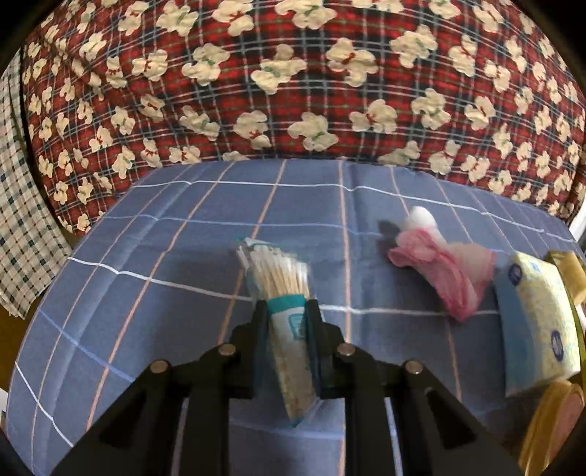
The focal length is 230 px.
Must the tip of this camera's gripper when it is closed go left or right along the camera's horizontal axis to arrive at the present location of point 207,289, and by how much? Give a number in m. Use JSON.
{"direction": "left", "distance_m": 0.065}

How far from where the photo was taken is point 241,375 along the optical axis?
0.220ft

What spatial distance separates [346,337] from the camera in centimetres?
14.3

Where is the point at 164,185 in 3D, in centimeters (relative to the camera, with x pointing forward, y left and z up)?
(31.8, 20.1, 10.6)

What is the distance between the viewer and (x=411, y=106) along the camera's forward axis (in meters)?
0.247

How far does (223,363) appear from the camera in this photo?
0.069 m

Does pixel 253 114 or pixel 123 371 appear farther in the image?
pixel 253 114

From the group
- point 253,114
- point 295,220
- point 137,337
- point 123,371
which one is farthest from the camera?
point 253,114

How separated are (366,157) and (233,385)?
368 millimetres

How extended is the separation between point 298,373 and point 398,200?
25.9 centimetres

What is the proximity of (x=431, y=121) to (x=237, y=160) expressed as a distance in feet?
1.123

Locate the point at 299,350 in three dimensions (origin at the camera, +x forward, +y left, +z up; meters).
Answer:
(0.096, -0.006, -0.046)

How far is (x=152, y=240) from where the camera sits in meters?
0.223

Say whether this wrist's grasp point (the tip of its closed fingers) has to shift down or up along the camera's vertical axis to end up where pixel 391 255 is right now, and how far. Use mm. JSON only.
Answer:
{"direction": "up", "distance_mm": 30}

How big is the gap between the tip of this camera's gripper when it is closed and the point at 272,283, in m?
0.019

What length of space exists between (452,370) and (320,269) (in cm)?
14.0

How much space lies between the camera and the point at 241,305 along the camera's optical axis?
16.7 cm

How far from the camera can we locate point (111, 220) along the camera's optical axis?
258mm

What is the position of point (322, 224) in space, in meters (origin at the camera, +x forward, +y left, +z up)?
(0.229, -0.037, 0.027)

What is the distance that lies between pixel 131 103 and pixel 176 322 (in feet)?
1.340

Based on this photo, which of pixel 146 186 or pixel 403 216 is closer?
pixel 403 216

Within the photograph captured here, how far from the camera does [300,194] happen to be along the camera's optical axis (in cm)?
27.4

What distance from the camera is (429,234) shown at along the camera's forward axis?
159mm

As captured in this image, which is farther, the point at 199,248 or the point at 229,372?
the point at 199,248

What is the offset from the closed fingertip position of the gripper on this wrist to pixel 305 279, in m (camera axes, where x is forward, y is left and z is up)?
(0.001, -0.011, 0.018)

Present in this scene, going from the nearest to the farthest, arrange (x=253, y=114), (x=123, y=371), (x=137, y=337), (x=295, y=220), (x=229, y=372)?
(x=229, y=372)
(x=123, y=371)
(x=137, y=337)
(x=295, y=220)
(x=253, y=114)

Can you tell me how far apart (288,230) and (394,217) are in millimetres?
126
